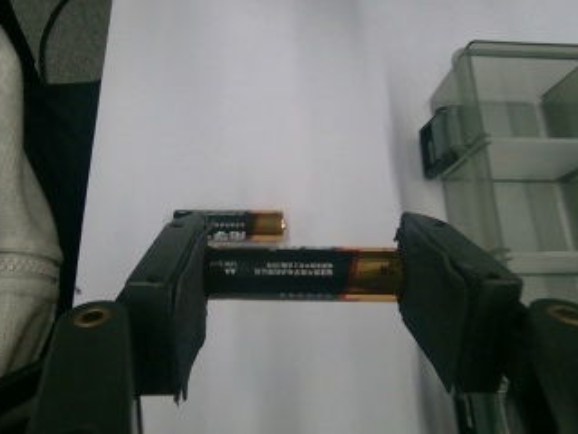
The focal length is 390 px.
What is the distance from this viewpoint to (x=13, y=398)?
0.06m

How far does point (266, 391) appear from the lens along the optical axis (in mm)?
167

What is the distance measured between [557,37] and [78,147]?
0.32m

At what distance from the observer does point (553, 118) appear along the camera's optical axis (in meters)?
0.21

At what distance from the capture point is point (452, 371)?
0.07m

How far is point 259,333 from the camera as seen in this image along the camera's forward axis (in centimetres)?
17.3

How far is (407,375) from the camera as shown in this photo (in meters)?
0.17

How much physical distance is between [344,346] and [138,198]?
118 millimetres

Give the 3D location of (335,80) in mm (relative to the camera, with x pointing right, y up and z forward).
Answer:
(25, 75, 217)

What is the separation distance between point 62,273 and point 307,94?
0.18 m

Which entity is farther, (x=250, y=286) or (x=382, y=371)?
(x=382, y=371)

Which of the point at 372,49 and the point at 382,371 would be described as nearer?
the point at 382,371

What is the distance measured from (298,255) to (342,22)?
19.0cm

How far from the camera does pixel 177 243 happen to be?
3.12 inches

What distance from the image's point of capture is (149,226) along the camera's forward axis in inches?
7.16

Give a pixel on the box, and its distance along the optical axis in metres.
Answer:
(553,154), 0.180 metres

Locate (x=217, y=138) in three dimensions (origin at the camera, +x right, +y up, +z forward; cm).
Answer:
(-3.7, 4.0, 19.9)

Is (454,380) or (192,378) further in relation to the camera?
(192,378)
